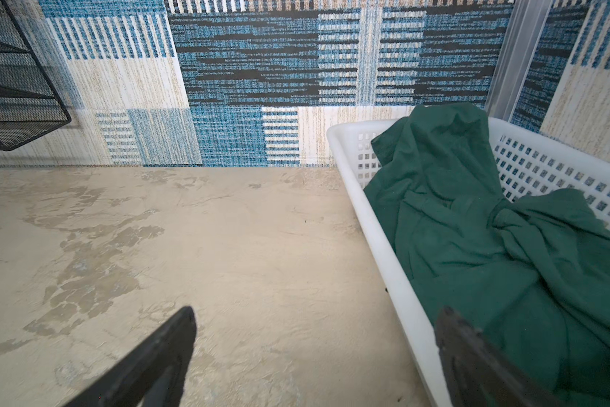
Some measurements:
How far would the fingers have to move in a straight line to touch the crumpled dark green t-shirt at pixel <501, 257> (millimeters)?
Answer: My estimate: 238 millimeters.
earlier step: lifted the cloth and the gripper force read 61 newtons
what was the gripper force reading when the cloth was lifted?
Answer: the gripper force read 61 newtons.
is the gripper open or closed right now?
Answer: open
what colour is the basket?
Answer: white
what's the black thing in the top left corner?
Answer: a black mesh rack or tray
